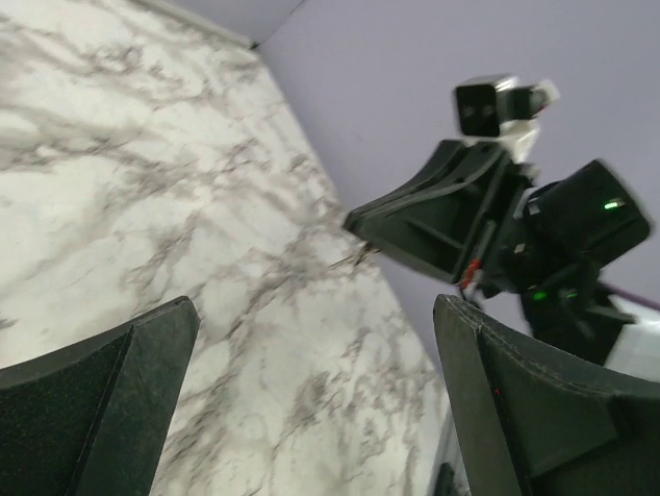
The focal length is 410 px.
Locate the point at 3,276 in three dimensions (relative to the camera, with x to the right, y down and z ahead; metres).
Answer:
(-0.195, 0.017, 0.243)

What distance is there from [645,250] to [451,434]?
15.86 inches

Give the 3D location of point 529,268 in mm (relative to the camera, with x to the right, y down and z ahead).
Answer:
(161, 16, 326)

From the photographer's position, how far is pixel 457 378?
0.391ft

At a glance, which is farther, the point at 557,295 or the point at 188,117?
the point at 188,117

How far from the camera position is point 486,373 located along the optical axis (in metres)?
0.097

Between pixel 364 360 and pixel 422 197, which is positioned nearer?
pixel 422 197

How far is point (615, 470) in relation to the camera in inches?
2.26

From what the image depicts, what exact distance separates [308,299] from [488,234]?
0.272 metres

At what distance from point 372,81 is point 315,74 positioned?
0.111 metres

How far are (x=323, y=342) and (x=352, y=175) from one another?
1.223ft

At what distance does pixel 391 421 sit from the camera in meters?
0.523

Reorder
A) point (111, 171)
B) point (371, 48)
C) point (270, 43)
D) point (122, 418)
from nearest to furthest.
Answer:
point (122, 418)
point (111, 171)
point (371, 48)
point (270, 43)

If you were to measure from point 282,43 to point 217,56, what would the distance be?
8.34 inches

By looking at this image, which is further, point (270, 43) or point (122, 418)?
point (270, 43)

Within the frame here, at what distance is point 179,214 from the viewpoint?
0.388 metres

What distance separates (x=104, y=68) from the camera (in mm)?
399

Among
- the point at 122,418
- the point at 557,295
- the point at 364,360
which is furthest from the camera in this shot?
the point at 364,360

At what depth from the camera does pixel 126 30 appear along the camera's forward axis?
1.498ft

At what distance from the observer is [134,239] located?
333 millimetres

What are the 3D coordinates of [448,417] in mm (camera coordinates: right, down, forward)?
(197, 282, 672)

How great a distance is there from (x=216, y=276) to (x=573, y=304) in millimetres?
310

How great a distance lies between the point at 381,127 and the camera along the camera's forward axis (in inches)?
28.46
